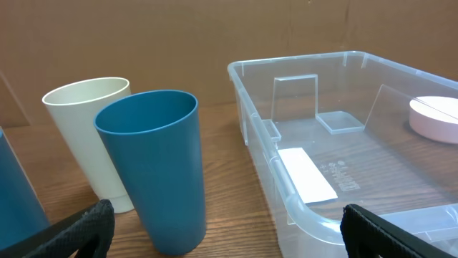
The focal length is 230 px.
Input: The gripper needs to line up with the white label @ (315,190); what side-to-side move does that take? No need to be exact.
Output: 122 millimeters to the right.
Input: Is the dark cup @ (161,171) inside 80 millimeters of the manipulator's finger tips? Return a boolean.
Output: False
Input: what's the forward distance to the container @ (340,154) from the fingertips along the gripper's pointing direction
No need to be exact.
Output: Around 269 millimeters.
Input: What's the horizontal offset of the container @ (340,154) from the tool tip in this view? No need to be exact.
Output: 190 millimeters to the right.
Input: The white label @ (315,190): how far in front of the fingers, along the direction the hand points? No need to be exact.
Output: Around 187 millimeters.
